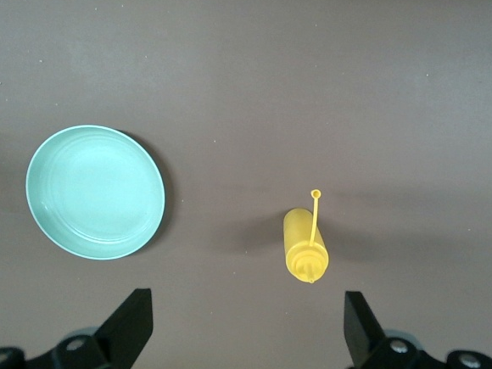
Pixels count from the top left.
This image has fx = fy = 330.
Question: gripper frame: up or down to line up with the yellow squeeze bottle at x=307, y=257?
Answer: down

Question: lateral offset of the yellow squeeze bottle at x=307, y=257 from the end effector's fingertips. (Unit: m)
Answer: right 0.050 metres

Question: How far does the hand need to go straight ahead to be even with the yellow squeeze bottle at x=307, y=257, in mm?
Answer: 186 millimetres

